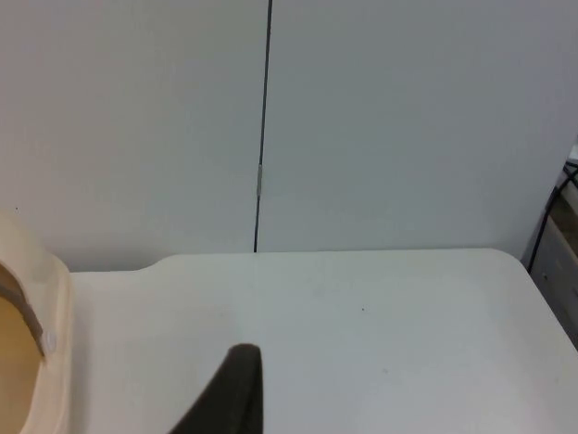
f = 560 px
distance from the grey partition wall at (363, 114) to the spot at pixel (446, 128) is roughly one hundred six millimetres
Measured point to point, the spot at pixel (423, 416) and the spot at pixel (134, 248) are four hundred ten millimetres apart.
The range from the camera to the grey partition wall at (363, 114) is six hundred fifty millimetres.
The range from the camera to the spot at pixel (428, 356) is six hundred forty-eight millimetres.
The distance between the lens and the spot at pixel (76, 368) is five hundred ninety-six millimetres.
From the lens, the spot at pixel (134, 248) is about seven hundred thirty-nine millimetres away.
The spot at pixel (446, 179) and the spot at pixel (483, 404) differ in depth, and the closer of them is the spot at pixel (483, 404).
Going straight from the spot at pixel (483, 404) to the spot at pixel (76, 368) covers four hundred thirty-three millimetres.
